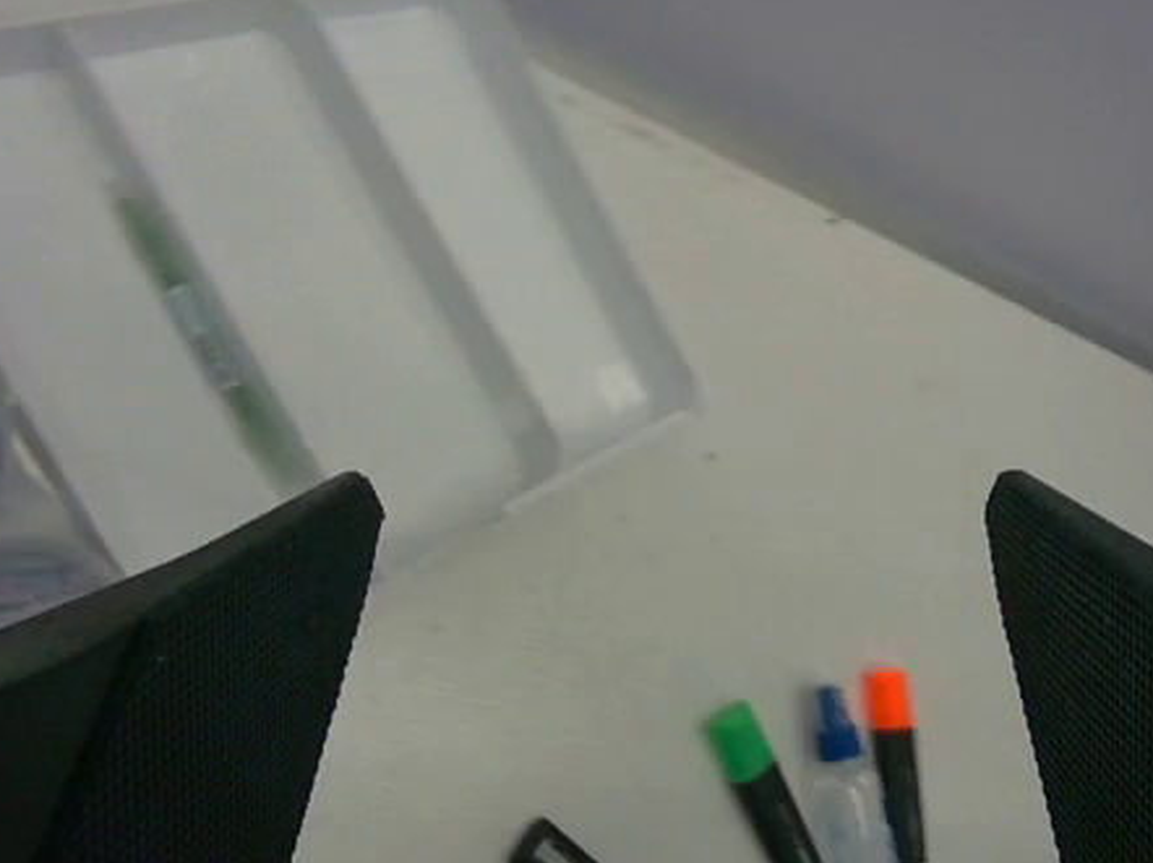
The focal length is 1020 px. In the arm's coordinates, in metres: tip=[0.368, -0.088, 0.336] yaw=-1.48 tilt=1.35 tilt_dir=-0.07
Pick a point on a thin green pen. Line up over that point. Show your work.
Thin green pen: at (209, 345)
Where the gripper would land: (207, 745)
Offset right in the picture ≈ -0.033 m
Offset up in the picture ≈ 0.158 m
Picture right, in the arm's axes = (cos(yaw), sin(yaw)) = (cos(-1.48), sin(-1.48)) = (0.091, -0.996)
Picture up, in the arm's axes = (-sin(yaw), cos(yaw)) = (0.996, 0.091)
Move = offset right × picture right + offset up × picture up = -0.033 × (0.091, -0.996) + 0.158 × (0.996, 0.091) = (0.154, 0.047) m
New position = tip + move = (0.368, -0.088) + (0.154, 0.047) = (0.522, -0.041) m
Distance to move = √(0.154² + 0.047²) = 0.161 m
Lined up to begin with (within 0.02 m)? 0.161 ≥ 0.02, so no
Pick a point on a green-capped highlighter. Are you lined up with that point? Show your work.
Green-capped highlighter: at (765, 799)
Where the gripper would land: (207, 745)
Offset right in the picture ≈ 0.259 m
Offset up in the picture ≈ -0.011 m
Picture right, in the arm's axes = (cos(yaw), sin(yaw)) = (cos(-1.48), sin(-1.48)) = (0.091, -0.996)
Picture up, in the arm's axes = (-sin(yaw), cos(yaw)) = (0.996, 0.091)
Move = offset right × picture right + offset up × picture up = 0.259 × (0.091, -0.996) + (-0.011) × (0.996, 0.091) = (0.013, -0.259) m
New position = tip + move = (0.368, -0.088) + (0.013, -0.259) = (0.381, -0.347) m
Distance to move = √(0.013² + (-0.259)²) = 0.259 m
Lined up (within 0.02 m)? 0.259 ≥ 0.02, so no
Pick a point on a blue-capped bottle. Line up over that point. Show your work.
Blue-capped bottle: at (854, 846)
Where the gripper would land: (207, 745)
Offset right in the picture ≈ 0.313 m
Offset up in the picture ≈ -0.033 m
Picture right, in the arm's axes = (cos(yaw), sin(yaw)) = (cos(-1.48), sin(-1.48)) = (0.091, -0.996)
Picture up, in the arm's axes = (-sin(yaw), cos(yaw)) = (0.996, 0.091)
Move = offset right × picture right + offset up × picture up = 0.313 × (0.091, -0.996) + (-0.033) × (0.996, 0.091) = (-0.004, -0.315) m
New position = tip + move = (0.368, -0.088) + (-0.004, -0.315) = (0.364, -0.403) m
Distance to move = √((-0.004)² + (-0.315)²) = 0.315 m
Lined up to begin with (within 0.02 m)? 0.315 ≥ 0.02, so no
